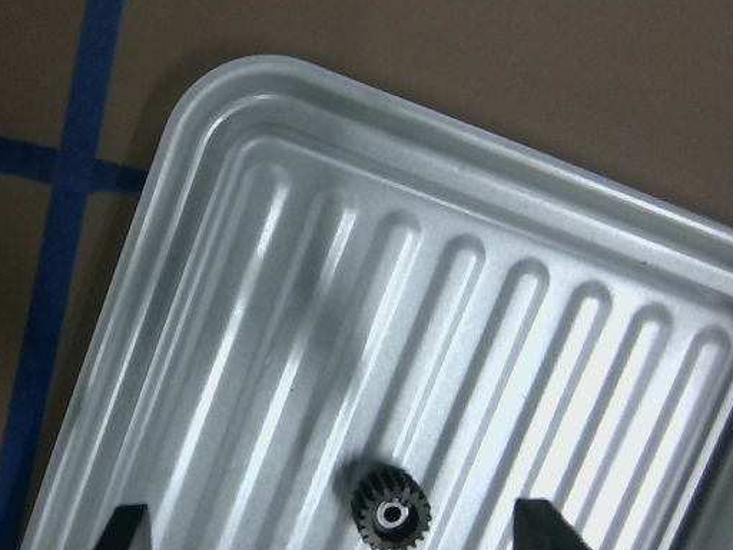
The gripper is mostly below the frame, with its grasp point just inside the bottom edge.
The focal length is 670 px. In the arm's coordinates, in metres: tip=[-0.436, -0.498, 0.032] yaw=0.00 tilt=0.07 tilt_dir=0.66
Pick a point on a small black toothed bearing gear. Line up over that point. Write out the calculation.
Small black toothed bearing gear: pixel (392, 513)
Spot straight below the gripper: (312, 470)
Offset right in the image ≈ 0.022 m
Offset up in the image ≈ -0.012 m
Image right, in the arm's axes = (cos(yaw), sin(yaw)) = (cos(0.00), sin(0.00)) = (1.000, 0.000)
Image up, in the arm's axes = (-sin(yaw), cos(yaw)) = (0.000, 1.000)
Move = offset right · image right + offset up · image up = 0.022 · (1.000, 0.000) + (-0.012) · (0.000, 1.000) = (0.022, -0.012) m
Target = tip + move = (-0.436, -0.498) + (0.022, -0.012) = (-0.414, -0.510) m
Length of the move = √(0.022² + (-0.012)²) = 0.025 m
Already lined up (within 0.02 m)? 0.025 ≥ 0.02, so no
